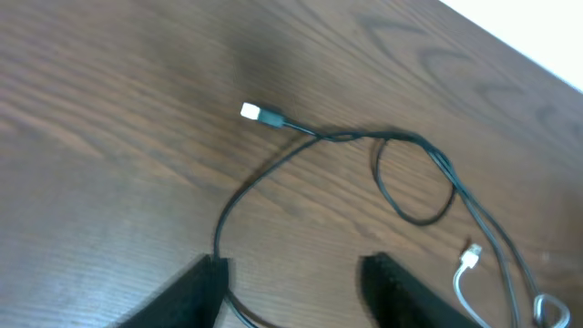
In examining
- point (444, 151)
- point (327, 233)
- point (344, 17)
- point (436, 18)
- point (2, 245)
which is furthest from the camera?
point (436, 18)

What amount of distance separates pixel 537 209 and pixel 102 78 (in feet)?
1.840

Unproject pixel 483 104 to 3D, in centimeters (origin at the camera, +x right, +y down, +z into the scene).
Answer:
(26.8, -8.6, 41.6)

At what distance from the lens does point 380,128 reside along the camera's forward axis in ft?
1.125

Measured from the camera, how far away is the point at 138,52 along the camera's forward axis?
0.849 ft

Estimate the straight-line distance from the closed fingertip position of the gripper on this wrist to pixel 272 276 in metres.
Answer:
0.192

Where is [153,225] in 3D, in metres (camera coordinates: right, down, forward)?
(-0.116, 0.050, 0.243)

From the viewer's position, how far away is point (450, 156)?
377 mm

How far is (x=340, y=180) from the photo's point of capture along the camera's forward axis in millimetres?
313

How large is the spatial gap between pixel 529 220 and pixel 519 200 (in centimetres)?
3.2

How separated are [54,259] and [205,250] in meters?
0.108

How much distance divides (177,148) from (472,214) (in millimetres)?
359

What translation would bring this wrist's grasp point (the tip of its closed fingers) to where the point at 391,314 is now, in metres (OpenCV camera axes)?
(0.024, 0.002, -0.025)

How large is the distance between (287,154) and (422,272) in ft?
0.676

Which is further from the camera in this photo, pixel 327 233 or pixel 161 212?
pixel 327 233

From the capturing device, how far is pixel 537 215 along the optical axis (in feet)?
1.385

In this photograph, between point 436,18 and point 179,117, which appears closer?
point 179,117

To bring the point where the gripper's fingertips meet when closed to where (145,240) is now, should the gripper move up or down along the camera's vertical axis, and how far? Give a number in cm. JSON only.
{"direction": "down", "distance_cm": 2.8}

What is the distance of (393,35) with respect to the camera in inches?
14.68

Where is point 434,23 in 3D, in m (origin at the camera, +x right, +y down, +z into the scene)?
(0.195, -0.195, 0.405)

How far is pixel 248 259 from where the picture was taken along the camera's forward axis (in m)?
0.267

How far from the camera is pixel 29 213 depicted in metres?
0.214

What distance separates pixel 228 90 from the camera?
28.3 cm

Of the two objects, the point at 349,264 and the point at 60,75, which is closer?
the point at 60,75

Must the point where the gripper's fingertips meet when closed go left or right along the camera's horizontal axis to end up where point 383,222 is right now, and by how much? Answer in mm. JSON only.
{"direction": "right", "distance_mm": 100}

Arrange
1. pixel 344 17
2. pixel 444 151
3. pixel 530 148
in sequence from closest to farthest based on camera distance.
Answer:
pixel 344 17
pixel 444 151
pixel 530 148

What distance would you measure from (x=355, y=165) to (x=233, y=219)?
5.61 inches
